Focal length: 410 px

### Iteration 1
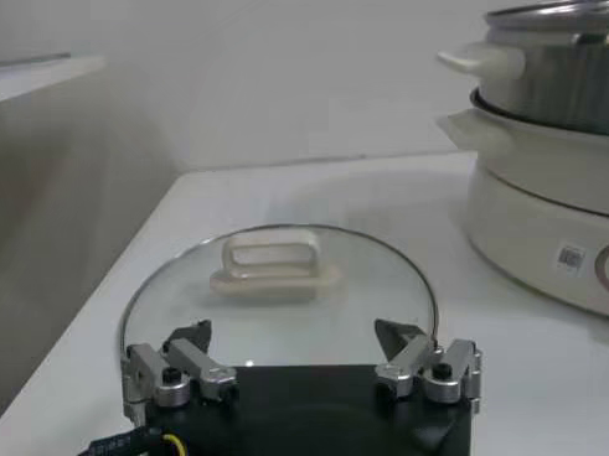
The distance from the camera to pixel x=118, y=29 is 618 mm.

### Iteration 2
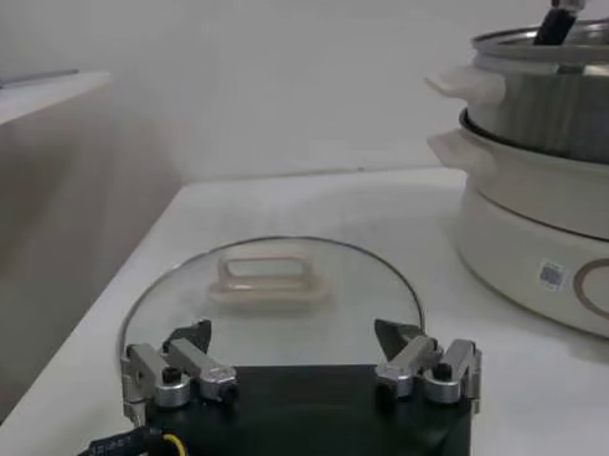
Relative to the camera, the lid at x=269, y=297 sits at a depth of 378 mm.
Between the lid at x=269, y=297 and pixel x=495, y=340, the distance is 196 mm.

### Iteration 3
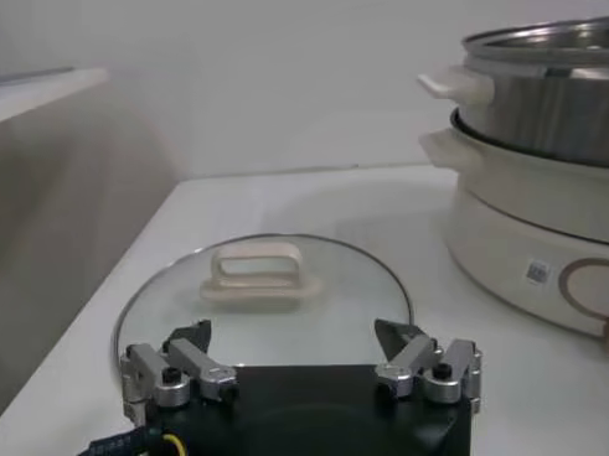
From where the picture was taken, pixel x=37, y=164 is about 728 mm away.
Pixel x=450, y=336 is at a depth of 362 mm.
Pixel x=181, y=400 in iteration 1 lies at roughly 150 mm from the camera.
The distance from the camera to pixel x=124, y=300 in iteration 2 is 430 mm.
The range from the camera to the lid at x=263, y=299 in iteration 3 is 415 mm.
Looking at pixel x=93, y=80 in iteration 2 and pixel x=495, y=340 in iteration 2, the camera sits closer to pixel x=495, y=340 in iteration 2.
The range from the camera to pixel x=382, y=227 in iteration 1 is 499 mm.
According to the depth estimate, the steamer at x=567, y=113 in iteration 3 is 289 mm from the camera.
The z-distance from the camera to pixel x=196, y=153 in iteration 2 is 719 mm.
